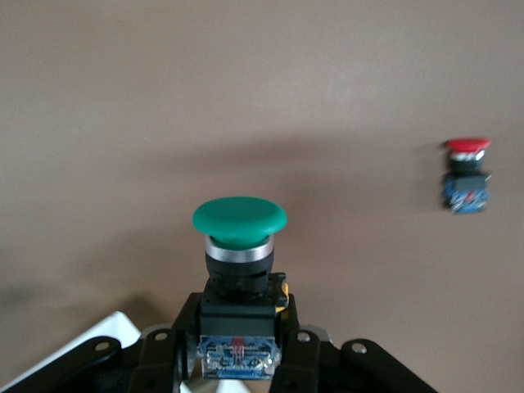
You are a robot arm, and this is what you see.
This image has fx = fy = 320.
Q1. If a sheet were pulled sideways across the picture so it covered the green-capped button seen at (239, 221) before the red-capped button seen at (463, 145), which side would it come from, right or left?
A1. left

Q2. Between saying the red-capped button seen at (463, 145) is on the photo's right and saying it is on the photo's left, which is accurate, the first or the second?
A2. the first

